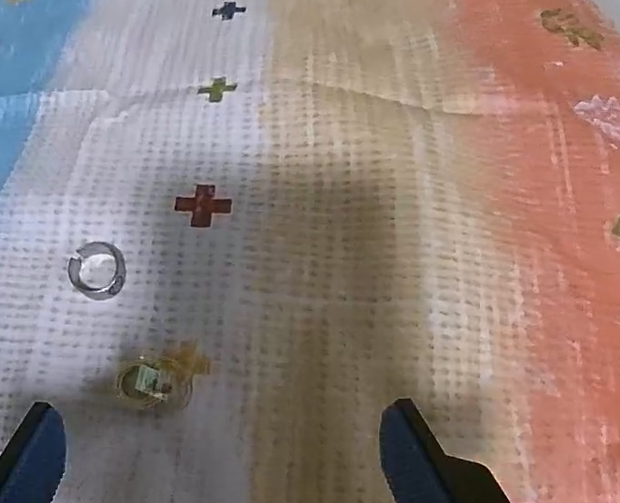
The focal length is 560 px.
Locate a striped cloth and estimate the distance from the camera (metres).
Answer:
(325, 65), 0.243 metres

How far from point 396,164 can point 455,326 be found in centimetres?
6.8

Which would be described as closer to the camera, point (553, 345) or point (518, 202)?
point (553, 345)

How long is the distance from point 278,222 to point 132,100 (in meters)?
0.091

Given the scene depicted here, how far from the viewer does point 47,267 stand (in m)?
0.188

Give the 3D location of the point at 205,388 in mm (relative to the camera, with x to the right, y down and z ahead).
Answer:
(-32, 43, 169)

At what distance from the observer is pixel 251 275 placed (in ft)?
0.619

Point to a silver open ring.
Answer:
(99, 267)

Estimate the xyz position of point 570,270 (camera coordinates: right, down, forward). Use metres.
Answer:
(0.101, 0.006, 0.199)

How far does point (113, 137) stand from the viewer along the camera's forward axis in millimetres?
218

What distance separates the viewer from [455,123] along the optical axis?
0.230 meters

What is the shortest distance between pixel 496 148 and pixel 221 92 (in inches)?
4.68

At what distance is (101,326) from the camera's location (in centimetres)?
17.7

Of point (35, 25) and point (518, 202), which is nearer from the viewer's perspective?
point (518, 202)

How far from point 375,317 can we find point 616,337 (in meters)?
0.096

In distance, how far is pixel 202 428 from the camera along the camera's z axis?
0.162m

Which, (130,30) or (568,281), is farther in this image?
(130,30)

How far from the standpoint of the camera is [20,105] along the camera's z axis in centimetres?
23.0

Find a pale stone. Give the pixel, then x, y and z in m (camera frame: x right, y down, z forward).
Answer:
[154, 380], at (-0.049, 0.041, 0.169)

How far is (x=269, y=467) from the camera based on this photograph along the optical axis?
0.517 ft
